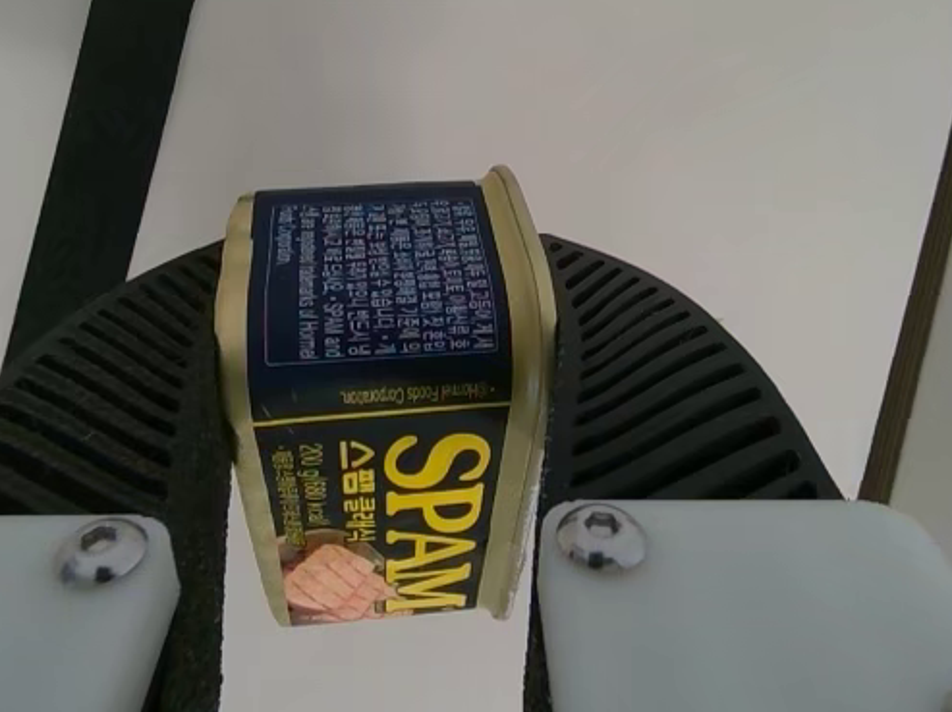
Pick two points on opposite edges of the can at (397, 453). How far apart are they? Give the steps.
True size ≈ 7.2 cm
Opposite edges: (372, 186), (413, 614)
Size in pixels = √((413 − 372)² + (614 − 186)²) = 430 px
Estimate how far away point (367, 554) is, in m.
0.12
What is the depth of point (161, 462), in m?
0.08
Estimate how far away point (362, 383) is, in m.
0.10
